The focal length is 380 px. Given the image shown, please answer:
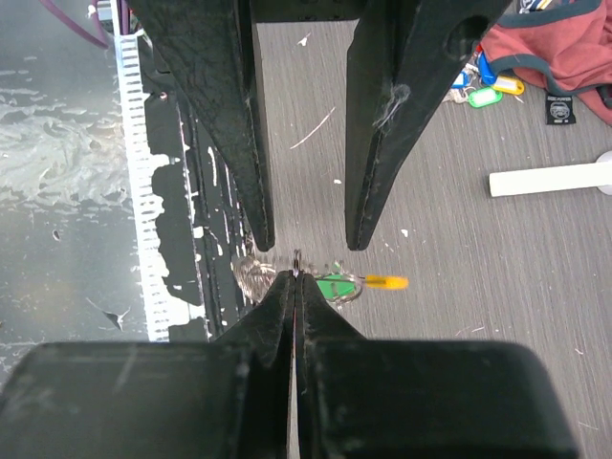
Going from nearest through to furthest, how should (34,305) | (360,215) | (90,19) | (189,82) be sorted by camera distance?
(189,82) < (360,215) < (34,305) < (90,19)

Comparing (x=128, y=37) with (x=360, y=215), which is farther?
(x=128, y=37)

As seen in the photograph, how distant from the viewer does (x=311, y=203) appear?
0.469m

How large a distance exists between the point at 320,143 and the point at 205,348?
1.508 ft

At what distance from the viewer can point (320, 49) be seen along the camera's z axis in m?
0.485

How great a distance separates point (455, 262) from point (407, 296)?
0.250 feet

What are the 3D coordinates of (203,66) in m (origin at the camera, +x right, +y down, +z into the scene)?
(-0.021, -0.035, 0.079)

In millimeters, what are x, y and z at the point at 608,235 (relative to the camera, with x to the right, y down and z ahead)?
(405, 2, 489)

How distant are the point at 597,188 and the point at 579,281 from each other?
0.126 metres

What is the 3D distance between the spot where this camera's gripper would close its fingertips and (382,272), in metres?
0.337

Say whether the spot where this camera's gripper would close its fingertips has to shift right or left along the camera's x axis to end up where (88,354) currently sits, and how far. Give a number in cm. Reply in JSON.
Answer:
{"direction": "left", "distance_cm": 1.7}

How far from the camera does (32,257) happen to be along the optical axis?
44.1cm

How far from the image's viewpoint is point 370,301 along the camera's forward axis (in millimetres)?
464

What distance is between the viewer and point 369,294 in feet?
1.524

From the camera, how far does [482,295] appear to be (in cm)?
47.3

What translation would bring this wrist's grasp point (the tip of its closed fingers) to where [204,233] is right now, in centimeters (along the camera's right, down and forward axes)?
(-11.6, -1.8, 30.9)

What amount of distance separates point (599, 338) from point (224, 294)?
481 mm

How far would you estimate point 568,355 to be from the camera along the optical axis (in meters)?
0.474

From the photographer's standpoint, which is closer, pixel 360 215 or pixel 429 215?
pixel 360 215

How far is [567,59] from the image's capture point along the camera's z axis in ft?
1.528

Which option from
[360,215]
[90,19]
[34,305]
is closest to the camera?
[360,215]

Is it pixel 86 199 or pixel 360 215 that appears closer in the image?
pixel 360 215

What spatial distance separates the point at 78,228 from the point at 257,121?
43.6 centimetres

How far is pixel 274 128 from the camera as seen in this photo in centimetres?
47.3

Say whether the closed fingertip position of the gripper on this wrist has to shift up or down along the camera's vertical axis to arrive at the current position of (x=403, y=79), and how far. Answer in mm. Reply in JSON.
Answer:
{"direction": "up", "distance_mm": 53}

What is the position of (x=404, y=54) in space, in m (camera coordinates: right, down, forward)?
(0.022, -0.038, 0.079)

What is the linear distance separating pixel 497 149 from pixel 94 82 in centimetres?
52.2
